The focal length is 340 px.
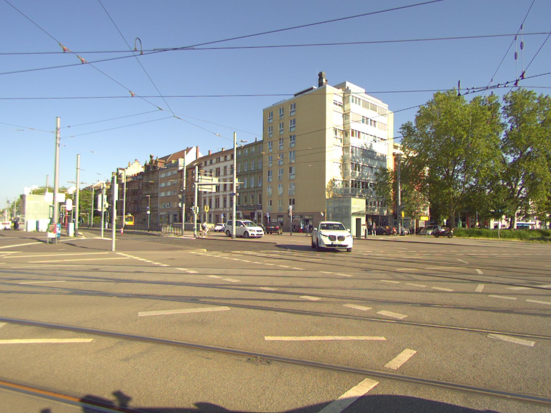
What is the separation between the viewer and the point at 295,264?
39.0 ft

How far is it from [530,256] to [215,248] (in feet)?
50.8

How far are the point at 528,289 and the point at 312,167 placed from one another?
4840 centimetres

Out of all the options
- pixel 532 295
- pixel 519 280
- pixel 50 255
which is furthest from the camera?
pixel 50 255

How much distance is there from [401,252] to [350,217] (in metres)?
19.5

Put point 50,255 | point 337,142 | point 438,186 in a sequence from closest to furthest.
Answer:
point 50,255 → point 438,186 → point 337,142

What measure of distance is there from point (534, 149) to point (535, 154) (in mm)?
7729

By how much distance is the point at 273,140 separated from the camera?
63.2 meters

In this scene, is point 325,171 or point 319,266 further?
point 325,171

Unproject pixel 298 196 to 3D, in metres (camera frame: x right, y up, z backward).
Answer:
(3.94, 1.59, -57.93)

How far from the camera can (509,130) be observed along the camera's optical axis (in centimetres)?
4458

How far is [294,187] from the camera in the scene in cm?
5871

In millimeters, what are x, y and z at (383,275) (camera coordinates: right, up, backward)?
(3066, -1892, -9827)

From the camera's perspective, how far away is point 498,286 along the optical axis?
8358 millimetres

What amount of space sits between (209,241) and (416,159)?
36375mm

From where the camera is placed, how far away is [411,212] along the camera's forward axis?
4418 centimetres

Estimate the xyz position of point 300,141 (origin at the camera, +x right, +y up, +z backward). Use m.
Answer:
(4.25, 10.62, -58.08)

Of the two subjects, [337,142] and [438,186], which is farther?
[337,142]

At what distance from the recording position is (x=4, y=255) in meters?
12.5

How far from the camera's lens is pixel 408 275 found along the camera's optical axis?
9852mm

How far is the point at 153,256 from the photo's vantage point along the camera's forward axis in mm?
13272

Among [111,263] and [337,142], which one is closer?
[111,263]

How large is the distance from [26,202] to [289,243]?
110ft
